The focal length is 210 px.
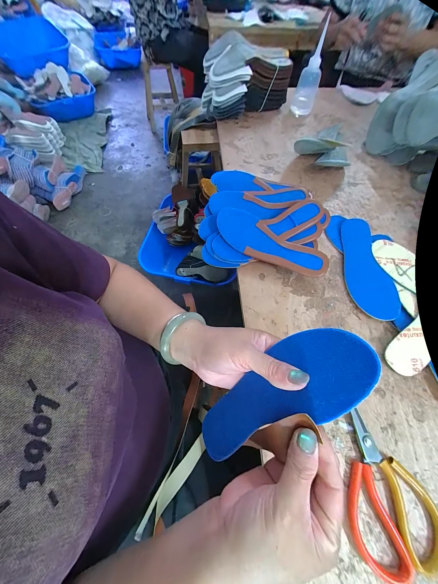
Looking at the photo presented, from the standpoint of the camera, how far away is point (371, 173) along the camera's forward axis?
538 mm

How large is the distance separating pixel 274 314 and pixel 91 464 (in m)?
0.294

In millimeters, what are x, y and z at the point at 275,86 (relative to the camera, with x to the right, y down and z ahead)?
(163, -589, 601)

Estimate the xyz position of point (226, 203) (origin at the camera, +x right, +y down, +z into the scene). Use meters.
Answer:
(0.015, -0.177, 0.417)

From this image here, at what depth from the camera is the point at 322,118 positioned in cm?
63.9

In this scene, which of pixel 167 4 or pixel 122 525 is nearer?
pixel 122 525

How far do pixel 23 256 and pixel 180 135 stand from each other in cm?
125.9

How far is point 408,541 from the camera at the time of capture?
0.241m

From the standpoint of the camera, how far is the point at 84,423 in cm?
16.5

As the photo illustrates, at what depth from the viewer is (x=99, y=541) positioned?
22.7 cm

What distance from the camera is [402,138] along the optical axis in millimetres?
477

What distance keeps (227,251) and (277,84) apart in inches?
22.64

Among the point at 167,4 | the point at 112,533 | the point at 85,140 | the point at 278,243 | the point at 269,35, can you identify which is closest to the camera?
the point at 112,533

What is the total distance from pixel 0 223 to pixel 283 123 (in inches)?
29.24

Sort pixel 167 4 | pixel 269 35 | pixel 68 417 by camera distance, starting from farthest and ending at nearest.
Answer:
1. pixel 167 4
2. pixel 269 35
3. pixel 68 417

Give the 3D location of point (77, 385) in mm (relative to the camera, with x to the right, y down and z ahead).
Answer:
(-112, 74, 165)

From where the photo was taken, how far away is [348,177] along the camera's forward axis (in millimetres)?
525

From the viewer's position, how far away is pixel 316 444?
0.165m

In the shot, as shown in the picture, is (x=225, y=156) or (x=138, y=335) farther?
(x=225, y=156)

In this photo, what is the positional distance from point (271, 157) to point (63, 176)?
1519mm

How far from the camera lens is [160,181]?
65.86 inches

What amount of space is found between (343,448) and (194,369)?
9.11 inches

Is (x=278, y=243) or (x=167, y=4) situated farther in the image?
(x=167, y=4)
